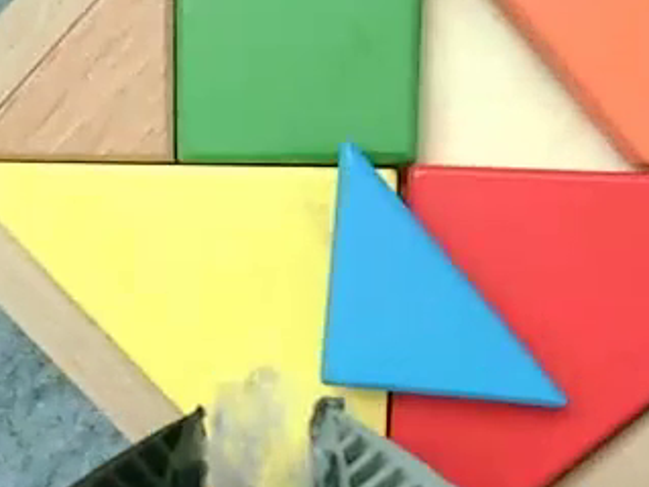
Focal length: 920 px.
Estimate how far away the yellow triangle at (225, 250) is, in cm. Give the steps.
True span ≈ 4.1 cm
Endpoints: (122, 349), (314, 167)
Span in the image = √((314 − 122)² + (349 − 167)²) = 265 px
Depth = focal length × true span / span in the image = 920 × 4.1 / 265 = 14.2 cm
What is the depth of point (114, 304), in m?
0.143
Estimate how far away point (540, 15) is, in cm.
12.7
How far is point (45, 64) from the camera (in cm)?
13.9
